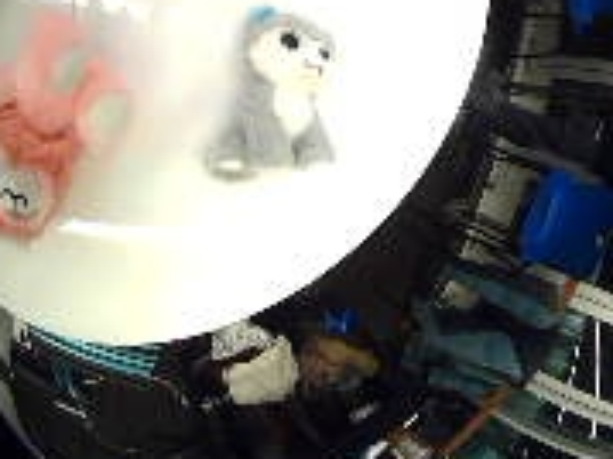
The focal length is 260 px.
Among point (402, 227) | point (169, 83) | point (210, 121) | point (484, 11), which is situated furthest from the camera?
point (402, 227)

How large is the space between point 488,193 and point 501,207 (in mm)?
189

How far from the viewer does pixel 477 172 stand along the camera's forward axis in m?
1.844

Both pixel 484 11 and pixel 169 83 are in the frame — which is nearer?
pixel 169 83

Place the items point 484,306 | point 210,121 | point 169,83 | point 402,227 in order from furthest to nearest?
1. point 402,227
2. point 484,306
3. point 210,121
4. point 169,83

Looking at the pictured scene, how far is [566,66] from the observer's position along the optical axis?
1121mm

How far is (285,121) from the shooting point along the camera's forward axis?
0.186 metres

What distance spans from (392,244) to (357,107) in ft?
4.792

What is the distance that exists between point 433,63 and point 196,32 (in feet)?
1.006

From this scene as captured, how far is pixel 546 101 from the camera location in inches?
55.47

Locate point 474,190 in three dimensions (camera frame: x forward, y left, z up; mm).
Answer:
(1854, -1400, 256)

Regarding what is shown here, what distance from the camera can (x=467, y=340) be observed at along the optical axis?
3.308 ft

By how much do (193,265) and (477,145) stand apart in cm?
215.4

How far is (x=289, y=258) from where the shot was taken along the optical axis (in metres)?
0.330

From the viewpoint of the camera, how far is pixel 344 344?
1.109 m

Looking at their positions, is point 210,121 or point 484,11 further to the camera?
point 484,11

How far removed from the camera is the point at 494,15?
1094 millimetres

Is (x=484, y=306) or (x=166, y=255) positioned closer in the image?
(x=166, y=255)

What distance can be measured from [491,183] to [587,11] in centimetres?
176.1

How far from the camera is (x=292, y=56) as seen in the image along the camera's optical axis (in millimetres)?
161

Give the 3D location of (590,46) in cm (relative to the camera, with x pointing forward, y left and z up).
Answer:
(83.8, -233.2, 132.3)

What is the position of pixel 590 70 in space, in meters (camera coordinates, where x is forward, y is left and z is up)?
(0.952, -2.356, 1.130)

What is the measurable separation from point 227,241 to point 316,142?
15.0 centimetres
